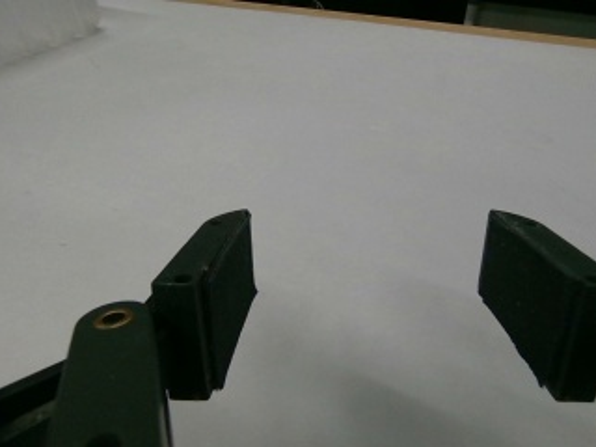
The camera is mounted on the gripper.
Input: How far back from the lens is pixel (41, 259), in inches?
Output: 7.0
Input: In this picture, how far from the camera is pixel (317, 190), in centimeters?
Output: 19.7
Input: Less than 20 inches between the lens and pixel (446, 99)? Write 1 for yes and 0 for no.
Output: 1
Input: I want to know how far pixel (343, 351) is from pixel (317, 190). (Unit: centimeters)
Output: 8.6
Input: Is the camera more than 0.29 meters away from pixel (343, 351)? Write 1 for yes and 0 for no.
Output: 0
